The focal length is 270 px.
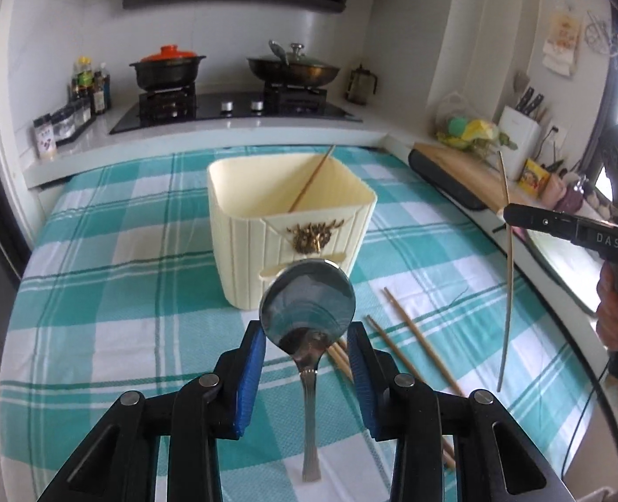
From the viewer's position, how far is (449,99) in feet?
2.585

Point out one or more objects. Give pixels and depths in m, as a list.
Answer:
- holder [289, 228]: 0.232 m
- spoon [307, 296]: 0.114 m

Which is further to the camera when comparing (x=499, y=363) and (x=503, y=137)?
(x=503, y=137)

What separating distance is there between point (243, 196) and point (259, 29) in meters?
0.997

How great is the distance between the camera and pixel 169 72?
58.1 centimetres

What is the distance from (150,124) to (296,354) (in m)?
0.710

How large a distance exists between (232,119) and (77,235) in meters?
0.471

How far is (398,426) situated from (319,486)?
179 mm

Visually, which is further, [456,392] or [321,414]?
[456,392]

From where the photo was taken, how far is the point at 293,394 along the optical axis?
230 mm

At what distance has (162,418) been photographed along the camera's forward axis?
0.204 feet

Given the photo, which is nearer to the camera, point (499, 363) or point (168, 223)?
point (499, 363)

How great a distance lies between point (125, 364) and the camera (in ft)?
0.691

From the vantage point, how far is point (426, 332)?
305 millimetres

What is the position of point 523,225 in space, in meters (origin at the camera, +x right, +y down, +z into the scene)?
(0.172, -0.022, 0.165)

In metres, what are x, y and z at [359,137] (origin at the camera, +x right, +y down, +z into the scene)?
(0.145, -0.324, 0.719)

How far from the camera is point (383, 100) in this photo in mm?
1007

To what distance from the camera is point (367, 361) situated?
93 mm
